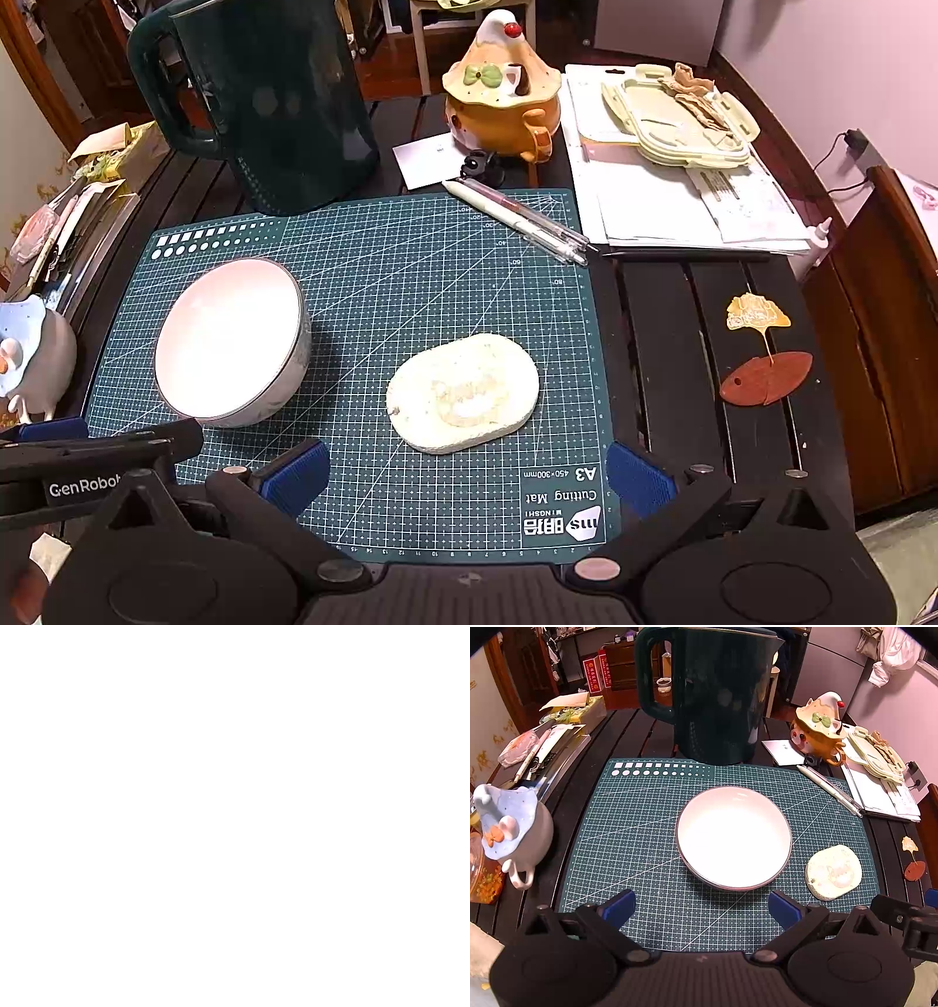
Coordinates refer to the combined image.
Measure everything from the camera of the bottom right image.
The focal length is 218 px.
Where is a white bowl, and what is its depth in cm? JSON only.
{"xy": [732, 836], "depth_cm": 21.0}
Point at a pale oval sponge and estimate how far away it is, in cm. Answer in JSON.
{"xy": [834, 872], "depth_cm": 23.5}
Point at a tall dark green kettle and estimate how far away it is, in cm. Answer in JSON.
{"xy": [712, 694], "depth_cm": 23.7}
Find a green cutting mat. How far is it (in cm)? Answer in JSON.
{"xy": [634, 816], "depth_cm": 28.1}
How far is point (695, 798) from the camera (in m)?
0.22
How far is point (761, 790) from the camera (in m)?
0.31
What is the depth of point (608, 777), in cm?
31.5
